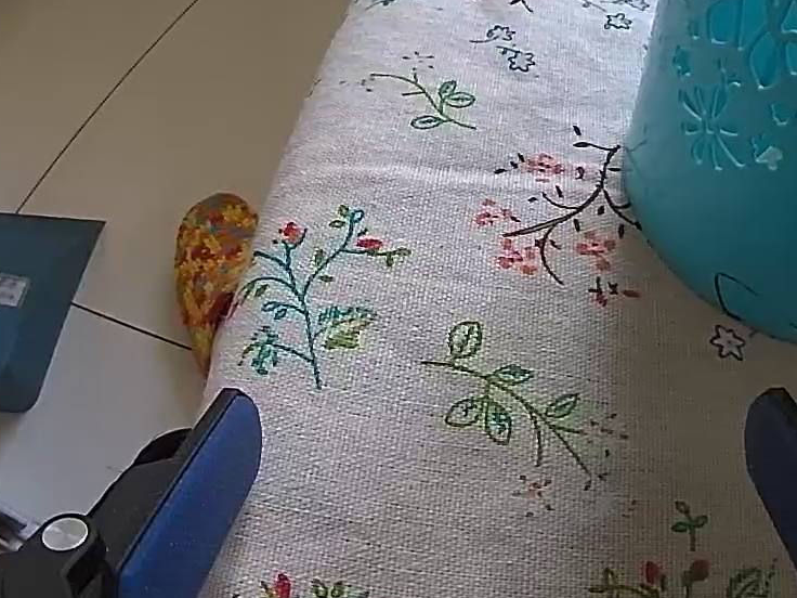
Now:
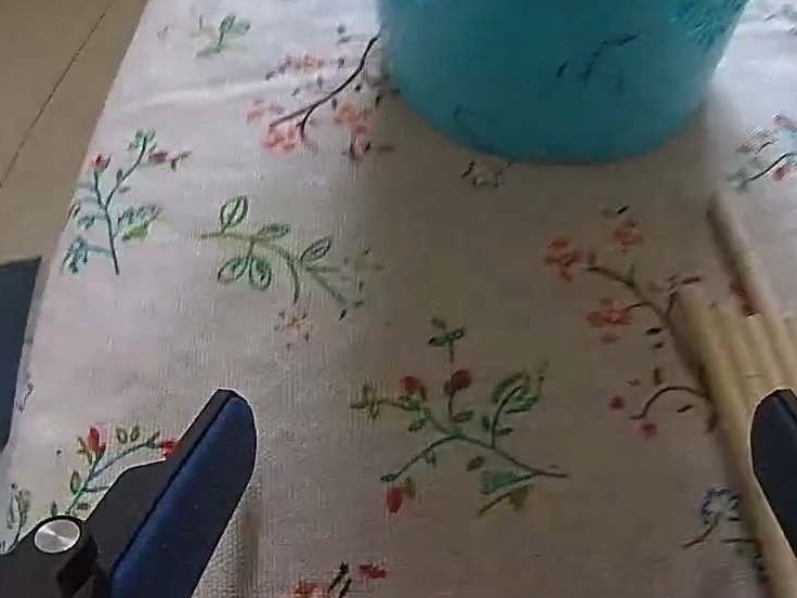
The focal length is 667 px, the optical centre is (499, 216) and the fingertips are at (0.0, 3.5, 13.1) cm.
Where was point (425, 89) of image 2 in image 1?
[688, 242]
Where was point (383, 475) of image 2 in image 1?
out of view
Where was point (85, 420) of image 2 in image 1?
[272, 564]
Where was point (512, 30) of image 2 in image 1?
out of view
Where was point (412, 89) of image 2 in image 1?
[668, 234]
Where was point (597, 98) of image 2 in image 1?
out of view
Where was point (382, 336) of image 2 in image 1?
[626, 516]
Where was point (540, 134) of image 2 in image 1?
out of view
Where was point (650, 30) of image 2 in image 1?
out of view
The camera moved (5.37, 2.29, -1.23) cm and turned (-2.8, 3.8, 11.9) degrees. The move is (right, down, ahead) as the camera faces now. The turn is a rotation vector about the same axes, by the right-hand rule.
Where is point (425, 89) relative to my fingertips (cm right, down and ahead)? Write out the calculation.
Same point in image 1: (688, 242)
Lens distortion: small
Corrected for the turn = (688, 242) rotated by (2.8, -3.8, -11.9) degrees = (639, 175)
Shift in x = 639 - 425 = 214 px
Pixels from centre = 639 - 499 = 140 px
Depth = (focal length · move right - pixels from centre · move ahead) / shift = (667 · 5.37 - 140 · (-1.23)) / 214 = (3581.79 - (-172.2)) / 214 = 3753.99 / 214 = 17.5 cm
Right of the camera = (x - centre x) · depth / focal length = (425 - 499) · 17.5 / 667 = -1.9 cm
Down from the camera = (y - centre y) · depth / focal length = (89 - 216) · 17.5 / 667 = -3.3 cm
From the fingertips = (right, down, depth) - fingertips = (-1.9, -3.3, 17.5) - (0.0, 3.5, 13.1) = (-1.9, -6.8, 4.4) cm
Between the fingers? no
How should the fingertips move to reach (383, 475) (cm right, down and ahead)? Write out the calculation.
Same point in image 1: out of view, so can't triangulate
Depth ≈ 12.1 cm
Right of the camera ≈ -2.2 cm
Down from the camera ≈ 5.0 cm
From the fingertips = (right, down, depth) - fingertips = (-2.2, 5.0, 12.1) - (0.0, 3.5, 13.1) = (-2.2, 1.5, -1.0) cm
Between the fingers? maybe
